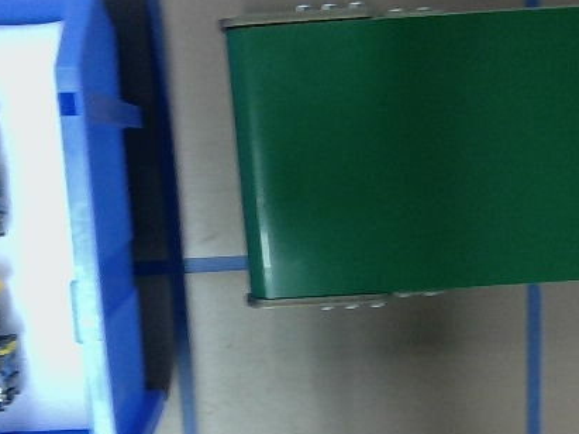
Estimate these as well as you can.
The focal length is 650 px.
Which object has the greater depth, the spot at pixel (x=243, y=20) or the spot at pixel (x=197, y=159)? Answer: The spot at pixel (x=197, y=159)
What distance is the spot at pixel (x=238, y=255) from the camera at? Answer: 43.7 cm
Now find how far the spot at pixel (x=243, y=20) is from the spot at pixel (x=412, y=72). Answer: 9.6 cm
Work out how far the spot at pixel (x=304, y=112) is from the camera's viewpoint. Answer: 36.1 cm
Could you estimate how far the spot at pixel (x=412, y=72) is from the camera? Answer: 36.2 cm
